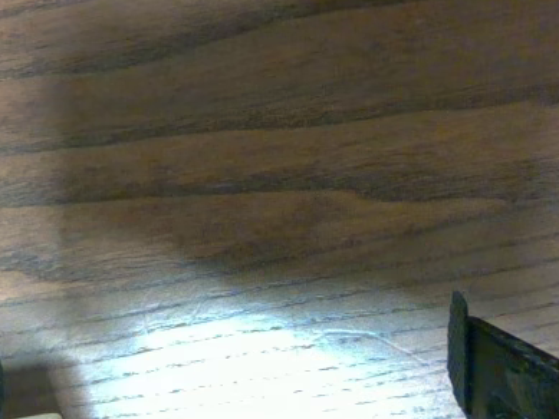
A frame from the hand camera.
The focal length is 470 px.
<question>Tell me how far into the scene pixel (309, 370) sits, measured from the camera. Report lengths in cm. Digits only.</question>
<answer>11.9</answer>
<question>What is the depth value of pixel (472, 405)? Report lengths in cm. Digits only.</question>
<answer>9.7</answer>
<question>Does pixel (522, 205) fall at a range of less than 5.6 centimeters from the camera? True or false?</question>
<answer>False.</answer>
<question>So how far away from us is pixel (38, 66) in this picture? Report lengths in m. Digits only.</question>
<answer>0.107</answer>
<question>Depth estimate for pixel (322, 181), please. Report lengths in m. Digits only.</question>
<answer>0.113</answer>
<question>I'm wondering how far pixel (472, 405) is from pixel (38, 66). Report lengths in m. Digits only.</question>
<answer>0.121</answer>
